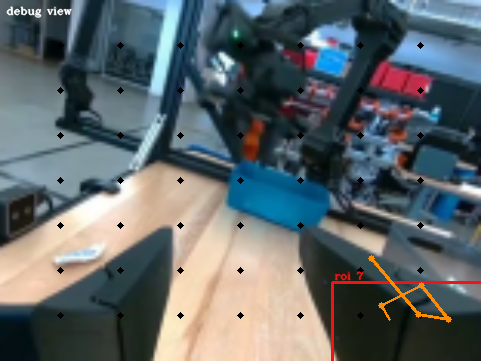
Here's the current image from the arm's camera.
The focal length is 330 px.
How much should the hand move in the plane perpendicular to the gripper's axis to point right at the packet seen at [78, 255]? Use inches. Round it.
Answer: That's 6 inches left and 6 inches down.
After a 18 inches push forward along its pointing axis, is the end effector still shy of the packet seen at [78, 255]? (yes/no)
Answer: No
